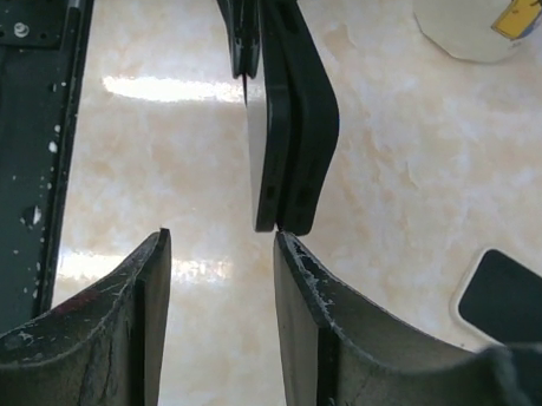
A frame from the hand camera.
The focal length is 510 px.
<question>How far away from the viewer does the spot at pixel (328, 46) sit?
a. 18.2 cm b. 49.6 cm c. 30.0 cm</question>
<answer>b.</answer>
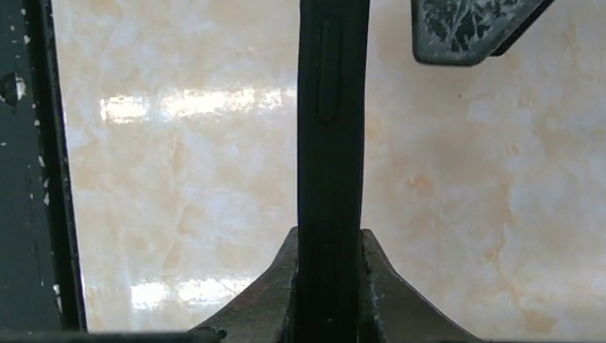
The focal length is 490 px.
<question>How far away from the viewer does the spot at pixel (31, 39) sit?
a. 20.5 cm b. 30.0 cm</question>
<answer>b.</answer>
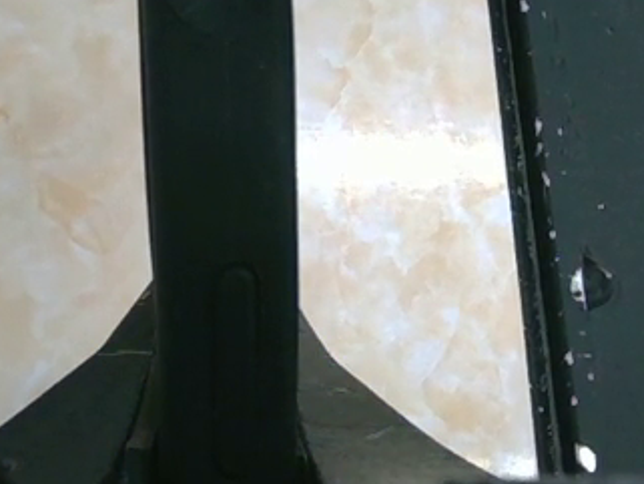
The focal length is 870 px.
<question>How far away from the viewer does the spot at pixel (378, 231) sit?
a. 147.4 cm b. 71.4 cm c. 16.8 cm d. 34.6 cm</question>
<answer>d.</answer>
